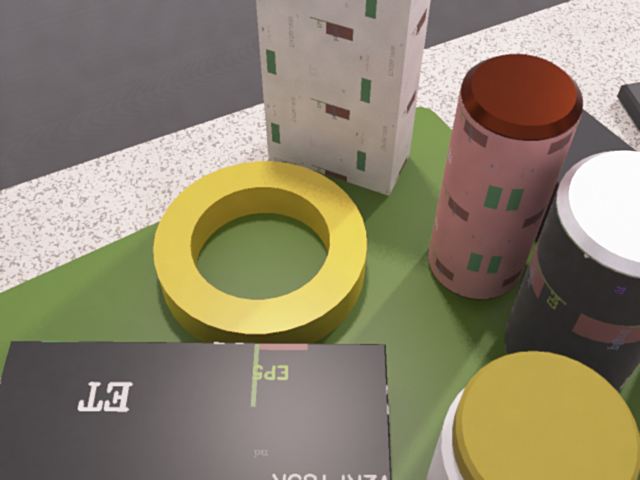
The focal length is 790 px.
dist the can at x=586, y=272 to the spot at x=20, y=331	29.0 centimeters
the spot at x=313, y=151 distance from viewpoint	47.5 centimeters
distance from camera to the can at x=586, y=272	31.6 centimeters
depth at the spot at x=20, y=331	42.3 centimeters
3D dist the spot at x=313, y=151 to the spot at x=218, y=384	16.9 centimeters
the spot at x=563, y=236 depth	31.9 centimeters
the spot at x=209, y=459 → the spot at x=515, y=155 length	18.6 centimeters
the spot at x=218, y=384 camera depth	36.3 centimeters
